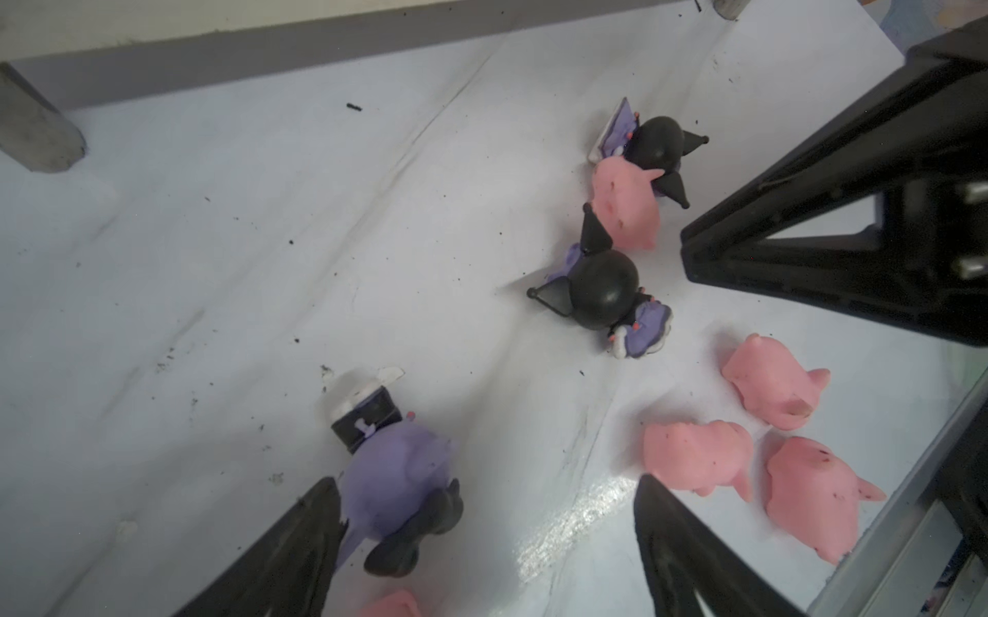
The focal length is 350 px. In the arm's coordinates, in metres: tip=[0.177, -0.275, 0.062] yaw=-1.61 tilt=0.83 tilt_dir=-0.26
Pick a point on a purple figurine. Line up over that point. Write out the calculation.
Purple figurine: at (399, 493)
Going straight down, the gripper lands at: (455, 476)
Offset right in the picture ≈ -0.023 m
Offset up in the picture ≈ -0.001 m
Picture right, in the arm's axes = (cos(yaw), sin(yaw)) = (cos(-1.61), sin(-1.61)) = (-0.039, -0.999)
Picture up, in the arm's axes = (-sin(yaw), cos(yaw)) = (0.999, -0.039)
Move = offset right × picture right + offset up × picture up = -0.023 × (-0.039, -0.999) + (-0.001) × (0.999, -0.039) = (0.000, 0.023) m
New position = tip + move = (0.177, -0.275) + (0.000, 0.023) = (0.177, -0.252) m
Distance to move = √(0.000² + 0.023²) = 0.023 m
Already lined up (within 0.02 m)? 0.023 ≥ 0.02, so no
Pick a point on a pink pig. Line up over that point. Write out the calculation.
Pink pig: at (818, 489)
Going straight down, the gripper lands at: (455, 476)
Offset right in the picture ≈ 0.161 m
Offset up in the picture ≈ -0.008 m
Picture right, in the arm's axes = (cos(yaw), sin(yaw)) = (cos(-1.61), sin(-1.61)) = (-0.039, -0.999)
Picture up, in the arm's axes = (-sin(yaw), cos(yaw)) = (0.999, -0.039)
Move = offset right × picture right + offset up × picture up = 0.161 × (-0.039, -0.999) + (-0.008) × (0.999, -0.039) = (-0.014, -0.161) m
New position = tip + move = (0.177, -0.275) + (-0.014, -0.161) = (0.163, -0.436) m
Distance to move = √((-0.014)² + (-0.161)²) = 0.162 m
Already lined up (within 0.02 m)? 0.162 ≥ 0.02, so no
